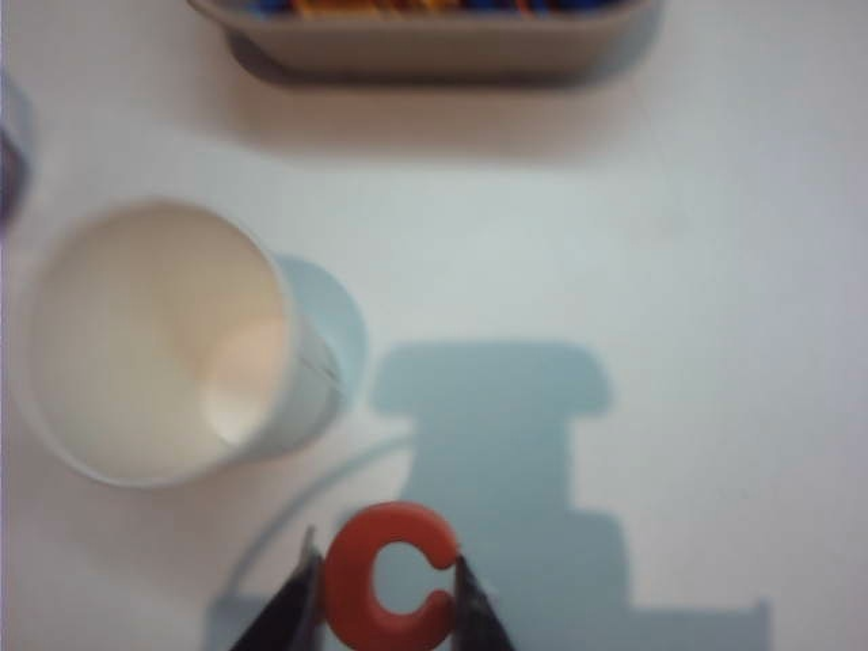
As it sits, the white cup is 8.5 cm tall.
